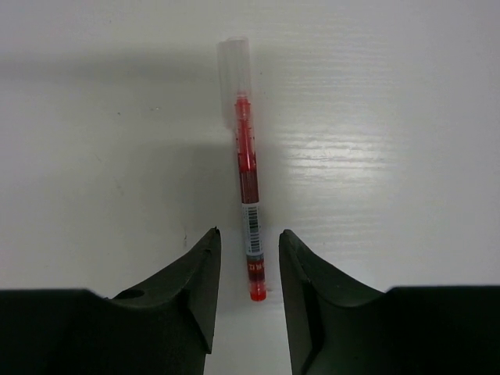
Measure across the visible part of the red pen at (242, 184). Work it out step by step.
Real size ≈ 14.2 cm
Edge pixels: (232, 38), (251, 297)
Apparent size = sqrt((251 - 232)^2 + (297 - 38)^2) = 260 px
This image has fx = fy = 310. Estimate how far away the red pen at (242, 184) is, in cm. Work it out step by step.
Depth = focal length * real size / apparent size = 310 * 14.2 / 260 = 16.9 cm
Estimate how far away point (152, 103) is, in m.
0.162
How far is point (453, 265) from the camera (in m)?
0.182
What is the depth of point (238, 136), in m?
0.163
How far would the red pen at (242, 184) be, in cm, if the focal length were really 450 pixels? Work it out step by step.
Depth = focal length * real size / apparent size = 450 * 14.2 / 260 = 24.6 cm
